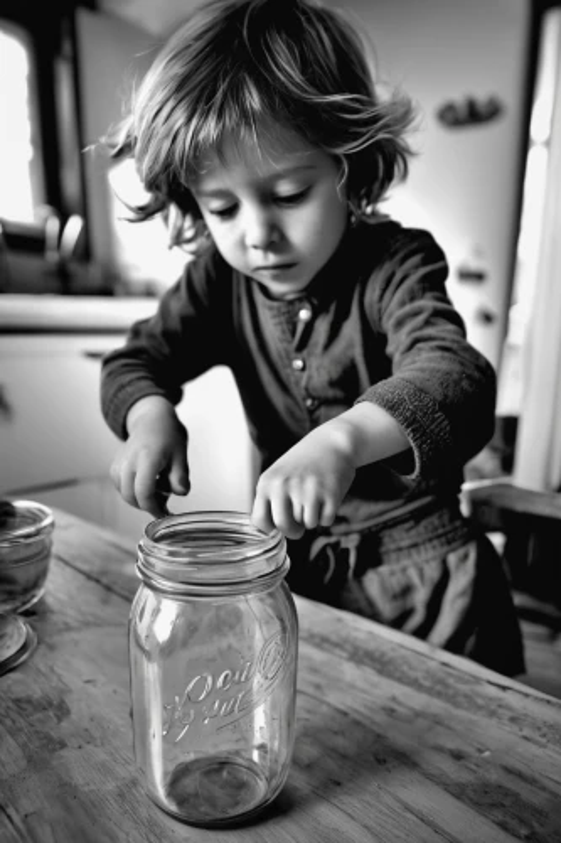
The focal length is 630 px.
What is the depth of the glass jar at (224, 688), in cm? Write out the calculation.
Endpoints: (209, 512), (209, 825)
Actual size: about 17.0 cm
Size in the image = 825 - 512 = 313 px
Depth = focal length * actual size / size in the image = 630 * 17.0 / 313 = 34.2 cm
